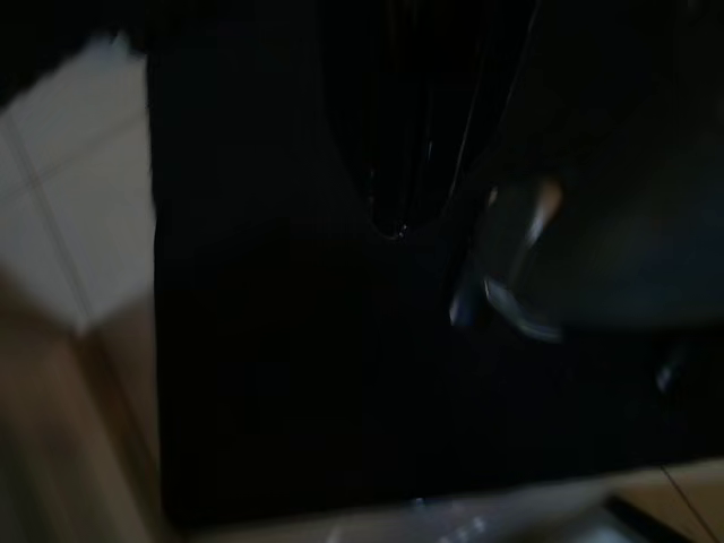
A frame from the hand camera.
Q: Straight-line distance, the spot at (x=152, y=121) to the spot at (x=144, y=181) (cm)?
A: 10
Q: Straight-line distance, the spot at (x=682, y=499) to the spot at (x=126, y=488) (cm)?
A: 66
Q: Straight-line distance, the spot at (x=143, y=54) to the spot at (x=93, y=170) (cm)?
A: 22
